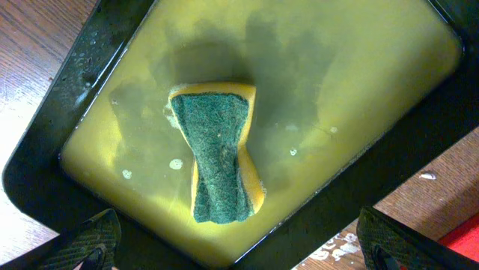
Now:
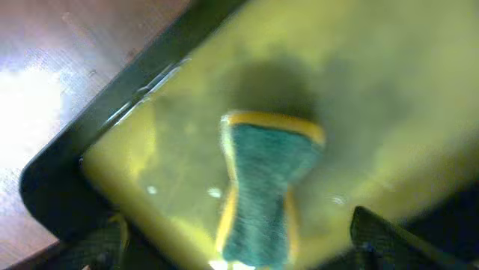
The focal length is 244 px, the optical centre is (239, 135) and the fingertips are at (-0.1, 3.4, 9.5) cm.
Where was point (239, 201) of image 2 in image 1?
[197, 166]
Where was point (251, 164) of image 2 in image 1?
[196, 130]
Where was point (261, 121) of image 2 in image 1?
[195, 89]
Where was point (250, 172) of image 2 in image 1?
[198, 137]
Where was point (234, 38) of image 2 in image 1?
[163, 24]
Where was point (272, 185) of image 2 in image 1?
[219, 145]
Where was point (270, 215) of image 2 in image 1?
[227, 173]
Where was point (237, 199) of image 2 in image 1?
[196, 164]
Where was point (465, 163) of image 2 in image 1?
[397, 95]
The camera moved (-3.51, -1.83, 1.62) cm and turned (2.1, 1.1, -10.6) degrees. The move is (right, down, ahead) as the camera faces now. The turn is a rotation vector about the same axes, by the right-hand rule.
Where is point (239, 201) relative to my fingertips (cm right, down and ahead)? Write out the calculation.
In image 1: (197, 166)
Lens distortion: small
With the camera's turn undone = (197, 166) rotated by (-2.1, -1.1, 10.6) degrees = (186, 166)
Parallax in x = 186 - 239 = -53 px
Pixels from centre = 186 - 239 = -53 px
Depth = (focal length × move right - pixels from centre × move ahead) / parallax = (244 × (-3.51) - (-53) × 1.62) / (-53) = (-856.44 - (-85.86)) / (-53) = -770.58 / (-53) = 14.5 cm
Right of the camera = (x - centre x) × depth / focal length = (239 - 239) × 14.5 / 244 = 0.0 cm
Down from the camera = (y - centre y) × depth / focal length = (201 - 135) × 14.5 / 244 = 3.9 cm
Offset = (right, down, depth) - fingertips = (0.0, 3.9, 14.5) - (-0.1, 3.4, 9.5) = (0.1, 0.5, 5.0) cm
Between the fingers? no
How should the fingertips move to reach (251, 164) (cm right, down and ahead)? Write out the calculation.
In image 1: (196, 130)
Lens distortion: small
With the camera's turn undone = (196, 130) rotated by (-2.1, -1.1, 10.6) degrees = (192, 131)
Parallax in x = 192 - 251 = -59 px
Pixels from centre = 192 - 239 = -47 px
Depth = (focal length × move right - pixels from centre × move ahead) / parallax = (244 × (-3.51) - (-47) × 1.62) / (-59) = (-856.44 - (-76.14)) / (-59) = -780.3 / (-59) = 13.2 cm
Right of the camera = (x - centre x) × depth / focal length = (251 - 239) × 13.2 / 244 = 0.6 cm
Down from the camera = (y - centre y) × depth / focal length = (164 - 135) × 13.2 / 244 = 1.6 cm
Offset = (right, down, depth) - fingertips = (0.6, 1.6, 13.2) - (-0.1, 3.4, 9.5) = (0.7, -1.8, 3.7) cm
Between the fingers? no
